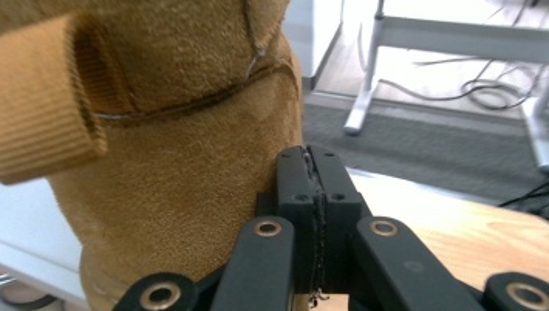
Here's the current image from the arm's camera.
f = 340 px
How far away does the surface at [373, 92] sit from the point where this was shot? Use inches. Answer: 66.6 in
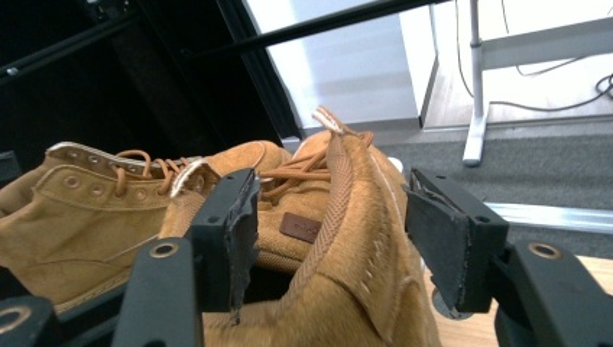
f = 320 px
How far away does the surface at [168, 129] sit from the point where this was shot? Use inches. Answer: 52.6 in
